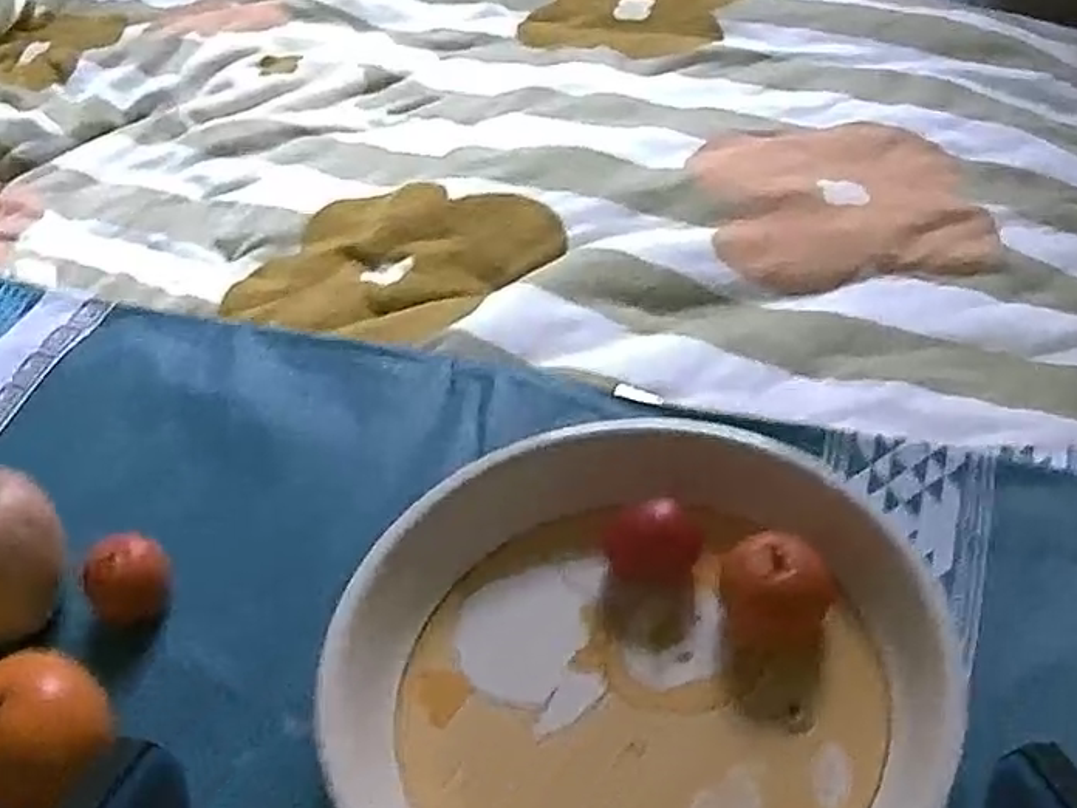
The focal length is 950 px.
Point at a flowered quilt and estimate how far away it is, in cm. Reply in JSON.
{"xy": [864, 209], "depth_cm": 79.4}
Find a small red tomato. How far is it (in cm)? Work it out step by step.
Pixel: (649, 545)
Edge pixels: (601, 540), (703, 540)
Span in pixels = 703 - 601 = 102 px
Real span ≈ 3.5 cm
Depth = focal length * real span / span in pixels = 950 * 3.5 / 102 = 32.6 cm
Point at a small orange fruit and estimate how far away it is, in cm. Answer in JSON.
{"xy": [37, 720], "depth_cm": 27.1}
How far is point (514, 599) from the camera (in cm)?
33.7
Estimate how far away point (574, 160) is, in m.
0.87
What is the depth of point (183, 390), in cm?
43.6
